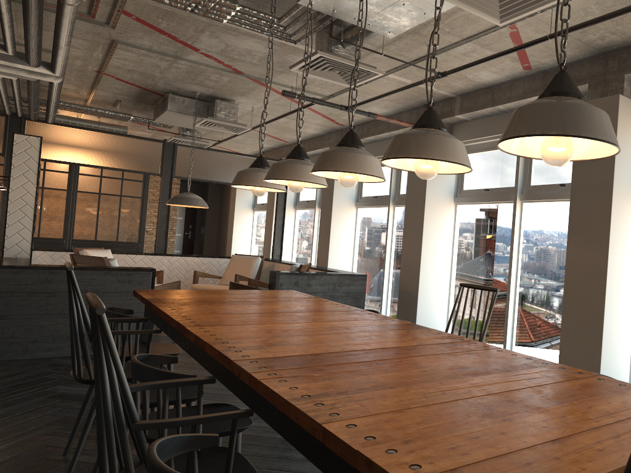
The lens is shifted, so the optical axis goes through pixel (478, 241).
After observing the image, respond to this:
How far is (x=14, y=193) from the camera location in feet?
17.4

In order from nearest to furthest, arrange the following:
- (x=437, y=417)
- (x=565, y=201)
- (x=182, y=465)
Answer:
(x=437, y=417), (x=182, y=465), (x=565, y=201)

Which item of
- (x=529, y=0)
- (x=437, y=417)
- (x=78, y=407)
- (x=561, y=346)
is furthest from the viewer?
(x=561, y=346)

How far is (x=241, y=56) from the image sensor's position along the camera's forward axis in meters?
5.41

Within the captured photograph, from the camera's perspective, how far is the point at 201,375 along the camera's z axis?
4387mm

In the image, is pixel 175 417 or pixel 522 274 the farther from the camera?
pixel 522 274

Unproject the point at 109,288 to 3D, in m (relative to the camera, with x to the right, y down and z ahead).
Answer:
(-3.51, 0.45, 4.89)

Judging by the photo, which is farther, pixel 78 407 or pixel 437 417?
pixel 78 407

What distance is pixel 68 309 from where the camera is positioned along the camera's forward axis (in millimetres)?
4689

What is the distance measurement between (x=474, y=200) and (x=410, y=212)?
34.1 inches

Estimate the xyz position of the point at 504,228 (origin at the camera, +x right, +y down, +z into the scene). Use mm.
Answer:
(323, -155, 6158)

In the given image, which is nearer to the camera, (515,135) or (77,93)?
(515,135)

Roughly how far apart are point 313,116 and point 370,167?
5.94 metres

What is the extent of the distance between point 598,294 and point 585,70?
2.12 m

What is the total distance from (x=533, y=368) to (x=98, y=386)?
1.42m

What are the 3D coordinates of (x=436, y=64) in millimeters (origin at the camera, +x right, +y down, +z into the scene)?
(-166, -701, 2026)

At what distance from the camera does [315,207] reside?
1013 centimetres

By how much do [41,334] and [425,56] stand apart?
430 centimetres

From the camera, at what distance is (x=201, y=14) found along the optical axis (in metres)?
3.90

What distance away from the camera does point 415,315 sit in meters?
6.51

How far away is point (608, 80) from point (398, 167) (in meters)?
3.14

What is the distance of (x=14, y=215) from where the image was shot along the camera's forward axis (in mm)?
5297

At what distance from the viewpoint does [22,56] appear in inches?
191
